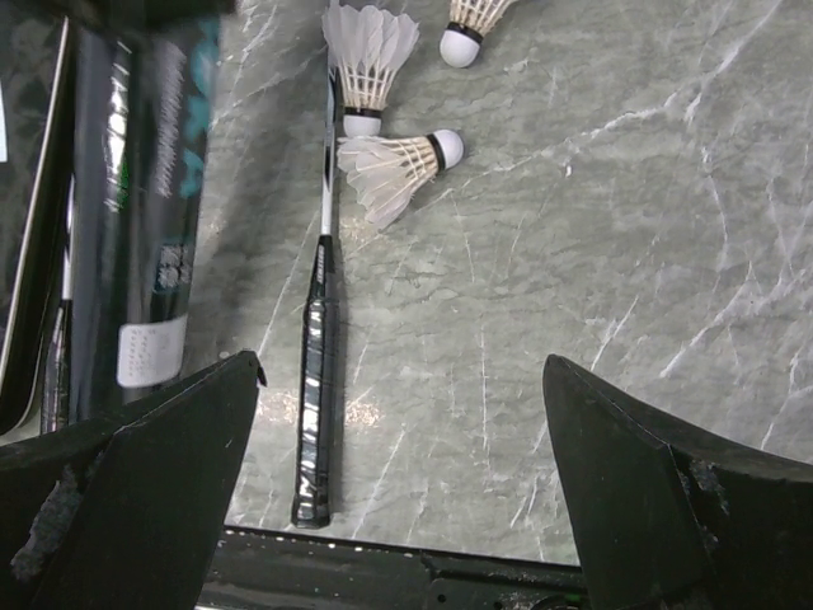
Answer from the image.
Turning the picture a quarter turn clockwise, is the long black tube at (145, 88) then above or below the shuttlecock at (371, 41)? above
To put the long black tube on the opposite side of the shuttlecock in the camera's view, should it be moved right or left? right
